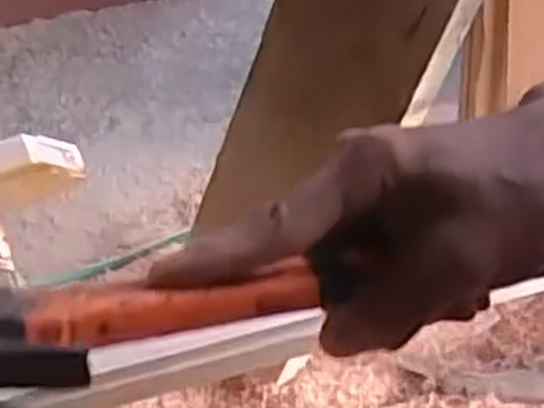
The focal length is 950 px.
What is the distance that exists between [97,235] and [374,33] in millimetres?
678

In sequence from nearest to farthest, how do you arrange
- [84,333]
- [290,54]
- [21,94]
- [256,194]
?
[84,333] → [290,54] → [256,194] → [21,94]

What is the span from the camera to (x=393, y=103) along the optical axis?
1233mm

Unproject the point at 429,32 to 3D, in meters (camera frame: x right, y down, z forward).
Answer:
(0.190, -0.207, 1.135)

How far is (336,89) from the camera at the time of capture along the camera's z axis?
1.226 m

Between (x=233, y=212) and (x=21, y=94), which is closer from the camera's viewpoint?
(x=233, y=212)

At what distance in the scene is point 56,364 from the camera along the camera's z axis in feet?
0.856

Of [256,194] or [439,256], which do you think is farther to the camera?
[256,194]

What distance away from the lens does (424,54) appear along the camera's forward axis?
116.6cm

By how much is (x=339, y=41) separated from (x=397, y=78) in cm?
9.2

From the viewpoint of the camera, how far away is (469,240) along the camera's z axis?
1.104 ft

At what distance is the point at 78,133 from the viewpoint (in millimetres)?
1788

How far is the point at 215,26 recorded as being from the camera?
1997 mm

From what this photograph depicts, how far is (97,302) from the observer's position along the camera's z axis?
12.39 inches

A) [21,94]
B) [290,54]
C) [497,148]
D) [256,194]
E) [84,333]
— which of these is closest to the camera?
[84,333]

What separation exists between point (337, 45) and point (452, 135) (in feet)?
2.788

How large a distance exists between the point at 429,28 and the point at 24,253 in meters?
0.805

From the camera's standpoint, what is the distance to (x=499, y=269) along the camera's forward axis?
1.118 ft

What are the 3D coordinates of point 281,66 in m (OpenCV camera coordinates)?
(0.013, -0.178, 1.222)

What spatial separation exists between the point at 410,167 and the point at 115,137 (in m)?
1.492

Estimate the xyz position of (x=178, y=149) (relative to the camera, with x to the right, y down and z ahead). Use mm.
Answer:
(-176, -103, 1782)

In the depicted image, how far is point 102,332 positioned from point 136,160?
4.738 feet

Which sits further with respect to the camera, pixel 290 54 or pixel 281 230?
pixel 290 54
